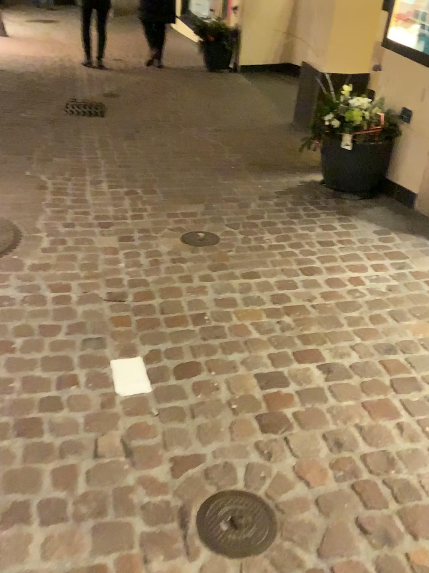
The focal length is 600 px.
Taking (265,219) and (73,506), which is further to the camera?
(265,219)

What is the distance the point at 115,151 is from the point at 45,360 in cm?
271

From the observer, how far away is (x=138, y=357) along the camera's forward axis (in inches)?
83.8

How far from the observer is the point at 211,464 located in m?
1.68

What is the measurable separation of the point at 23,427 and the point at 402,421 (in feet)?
3.81

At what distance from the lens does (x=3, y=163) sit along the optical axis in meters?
4.04

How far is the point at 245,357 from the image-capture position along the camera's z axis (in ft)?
7.04

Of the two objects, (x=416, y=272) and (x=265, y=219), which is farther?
(x=265, y=219)

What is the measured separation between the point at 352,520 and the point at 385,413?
1.53 feet

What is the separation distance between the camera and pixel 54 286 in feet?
8.38

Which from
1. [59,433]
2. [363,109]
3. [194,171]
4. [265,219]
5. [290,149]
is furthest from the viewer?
[290,149]

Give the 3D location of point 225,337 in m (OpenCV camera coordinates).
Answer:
(0.04, 0.19, 2.26)

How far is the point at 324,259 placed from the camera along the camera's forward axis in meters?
2.94

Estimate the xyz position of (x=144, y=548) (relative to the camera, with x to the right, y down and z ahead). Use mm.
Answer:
(-171, 637, 1427)

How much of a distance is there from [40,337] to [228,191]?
1957 millimetres

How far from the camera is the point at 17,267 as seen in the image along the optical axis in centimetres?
270

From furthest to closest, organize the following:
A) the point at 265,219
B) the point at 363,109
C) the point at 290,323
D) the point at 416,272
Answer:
the point at 363,109, the point at 265,219, the point at 416,272, the point at 290,323

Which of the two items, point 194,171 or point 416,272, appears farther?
point 194,171

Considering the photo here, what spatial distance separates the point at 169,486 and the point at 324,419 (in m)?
0.55

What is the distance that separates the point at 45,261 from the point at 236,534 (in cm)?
172

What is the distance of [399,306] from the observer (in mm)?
2520

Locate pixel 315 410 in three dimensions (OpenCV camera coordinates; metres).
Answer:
(0.32, 0.40, 1.89)

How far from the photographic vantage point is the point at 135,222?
10.8 feet
